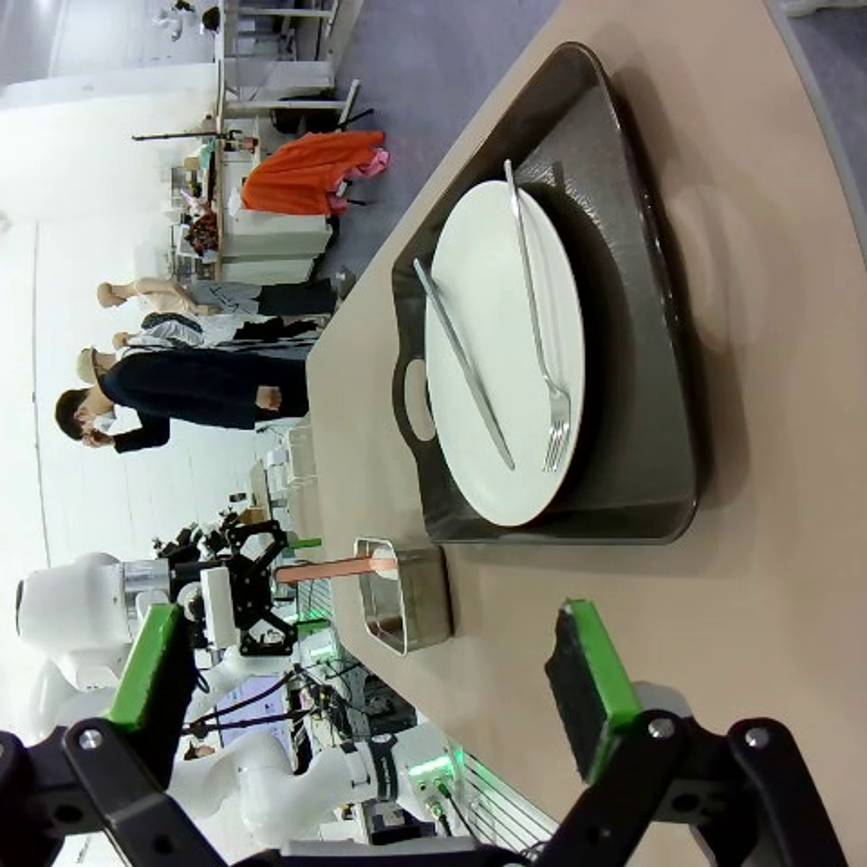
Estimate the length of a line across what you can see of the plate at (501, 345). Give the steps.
Real size ≈ 25.5 cm
Opposite edges: (504, 183), (504, 524)
Apparent size = 524 − 183 = 341 px
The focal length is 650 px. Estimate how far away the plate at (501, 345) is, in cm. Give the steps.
Distance = focal length × real size ÷ apparent size = 650 × 25.5 ÷ 341 = 48.6 cm
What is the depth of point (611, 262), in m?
0.367
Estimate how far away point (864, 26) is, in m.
0.737
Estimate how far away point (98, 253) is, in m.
4.245
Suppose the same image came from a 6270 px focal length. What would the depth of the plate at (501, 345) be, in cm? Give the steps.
Distance = focal length × real size ÷ apparent size = 6270 × 25.5 ÷ 341 = 468.9 cm
